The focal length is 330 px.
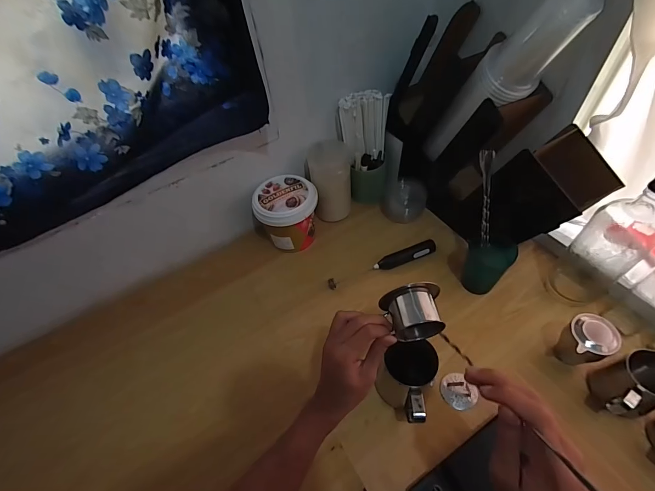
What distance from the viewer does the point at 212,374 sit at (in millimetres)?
606

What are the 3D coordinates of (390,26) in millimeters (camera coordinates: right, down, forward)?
(121, -421, 642)

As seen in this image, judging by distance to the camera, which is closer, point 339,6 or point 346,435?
point 346,435

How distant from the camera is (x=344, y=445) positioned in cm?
50.0

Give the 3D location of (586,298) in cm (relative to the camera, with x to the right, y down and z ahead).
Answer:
(48.8, 10.0, 61.9)

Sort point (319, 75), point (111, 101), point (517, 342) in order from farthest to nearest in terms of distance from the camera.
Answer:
point (319, 75), point (517, 342), point (111, 101)

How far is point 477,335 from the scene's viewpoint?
59.0cm

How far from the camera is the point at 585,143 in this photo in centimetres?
51.4

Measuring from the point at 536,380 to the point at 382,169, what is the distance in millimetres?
511

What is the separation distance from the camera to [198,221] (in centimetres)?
69.2

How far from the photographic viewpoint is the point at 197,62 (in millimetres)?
510

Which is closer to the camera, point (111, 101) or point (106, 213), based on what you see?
point (111, 101)

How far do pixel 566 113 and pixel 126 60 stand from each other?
648mm

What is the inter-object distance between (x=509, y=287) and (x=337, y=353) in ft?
1.351

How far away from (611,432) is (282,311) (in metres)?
0.546

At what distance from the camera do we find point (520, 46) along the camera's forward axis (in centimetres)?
47.0

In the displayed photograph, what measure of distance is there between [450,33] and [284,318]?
1.944ft

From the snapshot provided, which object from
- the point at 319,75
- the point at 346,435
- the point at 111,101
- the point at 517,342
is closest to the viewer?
the point at 111,101

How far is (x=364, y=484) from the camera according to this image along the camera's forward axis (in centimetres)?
46.9

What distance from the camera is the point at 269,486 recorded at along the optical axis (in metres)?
0.367

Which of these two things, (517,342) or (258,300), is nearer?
(517,342)

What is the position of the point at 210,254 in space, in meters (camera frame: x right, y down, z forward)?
(-0.259, 0.021, 0.736)

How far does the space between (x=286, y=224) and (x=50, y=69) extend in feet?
1.322
